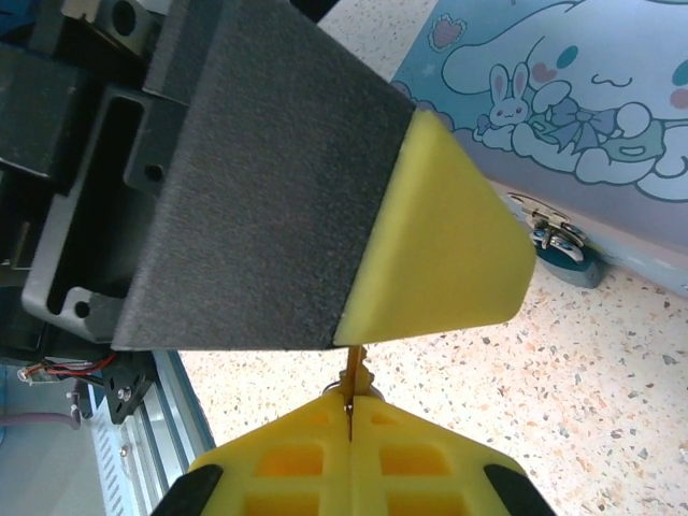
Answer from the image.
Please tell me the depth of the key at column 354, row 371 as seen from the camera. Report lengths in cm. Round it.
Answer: 9 centimetres.
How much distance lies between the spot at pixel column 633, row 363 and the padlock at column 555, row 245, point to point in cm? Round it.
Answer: 6 centimetres.
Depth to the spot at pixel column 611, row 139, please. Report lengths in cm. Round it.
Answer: 12 centimetres.
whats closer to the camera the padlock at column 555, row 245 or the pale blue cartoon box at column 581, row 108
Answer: The pale blue cartoon box.
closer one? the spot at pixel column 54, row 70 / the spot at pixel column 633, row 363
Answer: The spot at pixel column 54, row 70.
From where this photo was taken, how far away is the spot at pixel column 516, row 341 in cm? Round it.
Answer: 19 centimetres.
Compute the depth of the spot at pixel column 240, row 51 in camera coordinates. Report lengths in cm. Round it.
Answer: 6 centimetres.
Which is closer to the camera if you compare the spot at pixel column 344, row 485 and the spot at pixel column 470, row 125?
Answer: The spot at pixel column 344, row 485.
